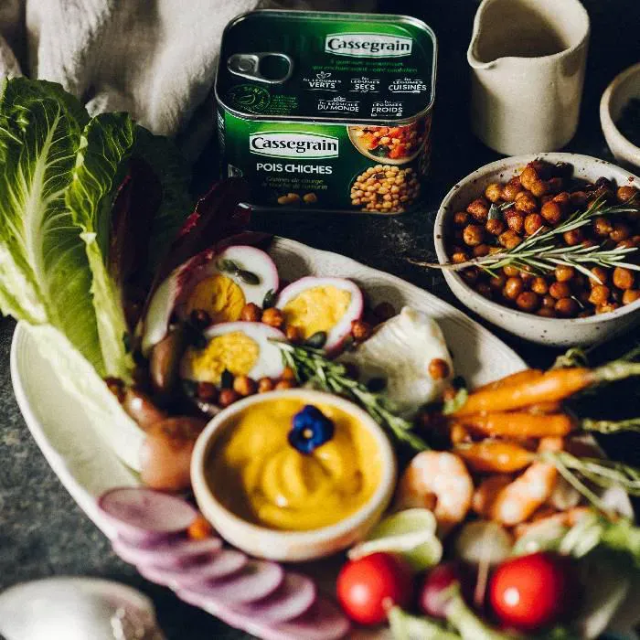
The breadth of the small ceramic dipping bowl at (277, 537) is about 7.8 cm.
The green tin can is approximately 10.4 cm in width.
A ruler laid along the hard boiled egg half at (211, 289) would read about 6.4 cm.
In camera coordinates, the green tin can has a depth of 67.0 cm.
